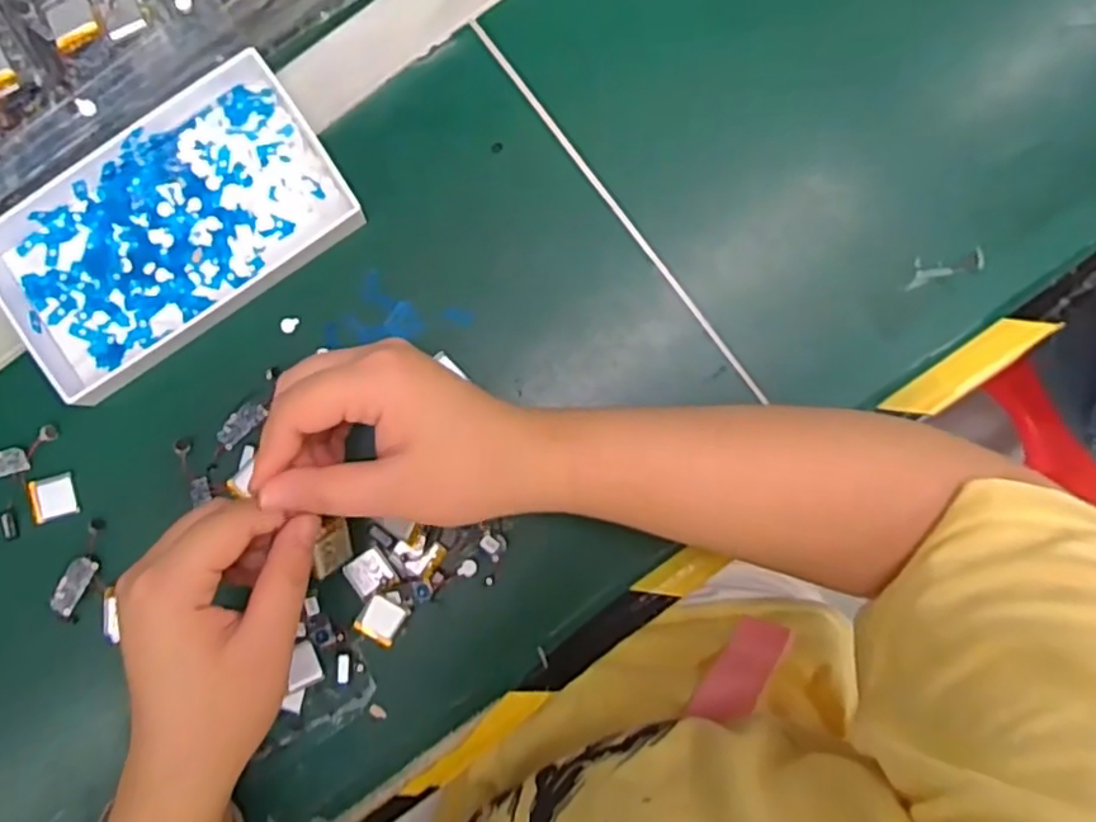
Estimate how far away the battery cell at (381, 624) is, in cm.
38.4
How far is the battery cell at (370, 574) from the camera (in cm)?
38.7
